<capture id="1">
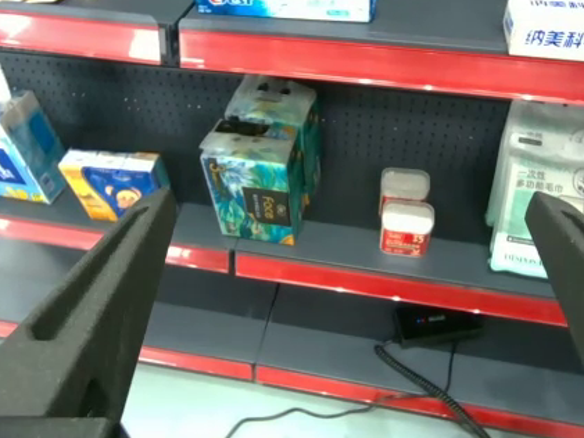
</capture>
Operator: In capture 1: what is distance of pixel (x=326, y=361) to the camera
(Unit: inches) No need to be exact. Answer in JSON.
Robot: {"answer_in": 37}
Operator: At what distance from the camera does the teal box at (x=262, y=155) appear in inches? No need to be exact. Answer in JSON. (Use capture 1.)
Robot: {"answer_in": 25}
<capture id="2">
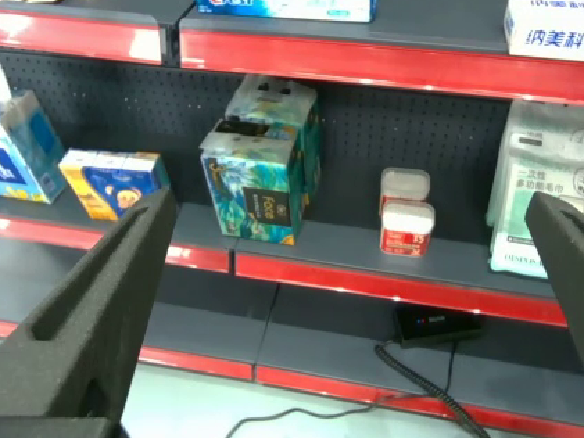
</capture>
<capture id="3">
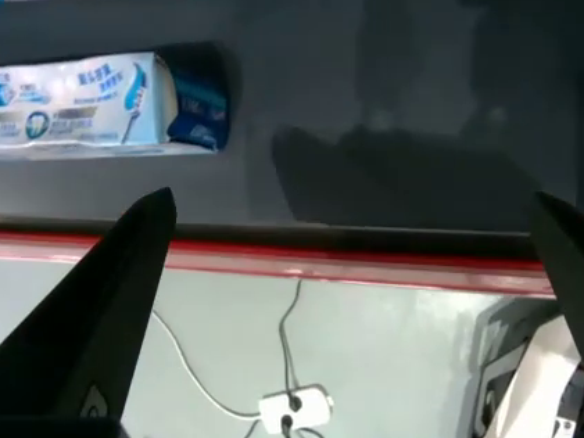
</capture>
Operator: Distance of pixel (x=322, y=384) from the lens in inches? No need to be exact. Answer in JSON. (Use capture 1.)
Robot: {"answer_in": 37}
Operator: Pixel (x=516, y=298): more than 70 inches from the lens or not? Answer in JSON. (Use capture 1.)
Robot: {"answer": false}
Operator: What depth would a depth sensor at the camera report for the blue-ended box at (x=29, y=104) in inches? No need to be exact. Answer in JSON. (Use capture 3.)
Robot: {"answer_in": 7}
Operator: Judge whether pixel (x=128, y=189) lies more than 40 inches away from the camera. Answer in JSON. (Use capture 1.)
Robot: {"answer": false}
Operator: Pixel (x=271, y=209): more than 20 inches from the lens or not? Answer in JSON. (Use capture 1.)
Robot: {"answer": true}
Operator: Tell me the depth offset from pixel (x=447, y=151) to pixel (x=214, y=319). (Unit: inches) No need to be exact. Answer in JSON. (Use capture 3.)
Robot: {"answer_in": 40}
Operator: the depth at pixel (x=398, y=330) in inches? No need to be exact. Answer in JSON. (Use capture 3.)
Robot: {"answer_in": 41}
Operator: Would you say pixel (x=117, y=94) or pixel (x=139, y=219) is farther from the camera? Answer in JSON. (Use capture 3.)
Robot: {"answer": "pixel (x=117, y=94)"}
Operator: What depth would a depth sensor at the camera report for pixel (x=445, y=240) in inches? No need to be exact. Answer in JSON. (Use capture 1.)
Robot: {"answer_in": 30}
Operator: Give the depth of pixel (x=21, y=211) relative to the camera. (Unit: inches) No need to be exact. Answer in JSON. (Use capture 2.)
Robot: {"answer_in": 32}
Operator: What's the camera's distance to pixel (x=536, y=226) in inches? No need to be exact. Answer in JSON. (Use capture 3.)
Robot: {"answer_in": 5}
